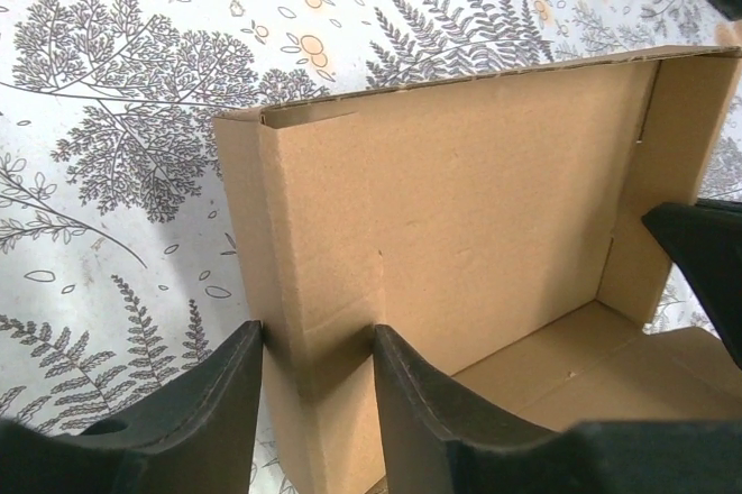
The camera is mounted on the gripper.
Operator: From the wrist camera view, how far is the cardboard at (439, 201) from the fingertips?
A: 1.8 centimetres
B: 4.3 centimetres
C: 6.6 centimetres
D: 2.8 centimetres
Robot: C: 6.6 centimetres
